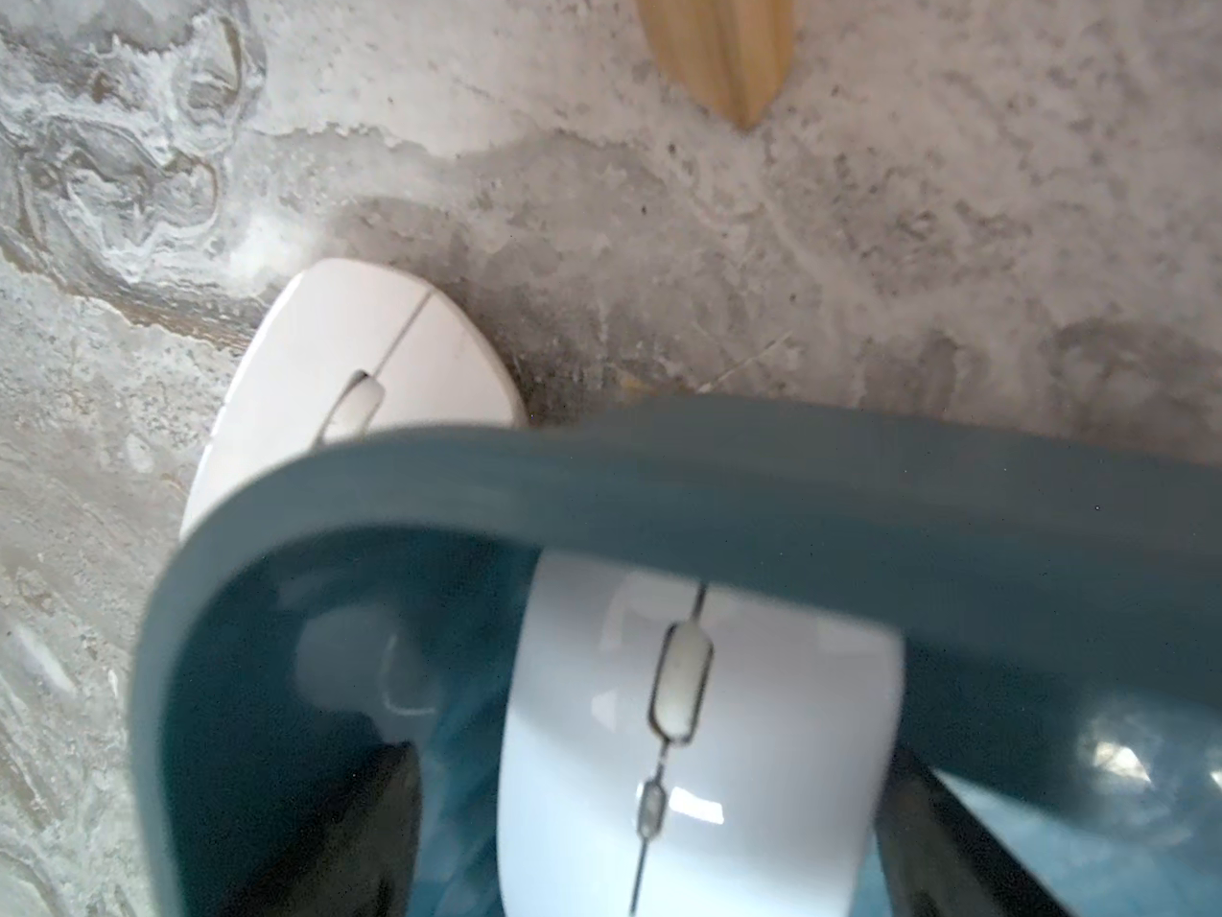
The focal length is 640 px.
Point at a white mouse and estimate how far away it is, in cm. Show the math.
Location: (705, 709)
Edges: (502, 759), (867, 838)
Size in the image = √((867 − 502)² + (838 − 759)²) = 373 px
Physical size ≈ 4.5 cm
Depth = focal length × physical size / size in the image = 640 × 4.5 / 373 = 7.7 cm
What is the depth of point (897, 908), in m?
0.078
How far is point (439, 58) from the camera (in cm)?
10.3
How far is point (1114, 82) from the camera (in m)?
0.072
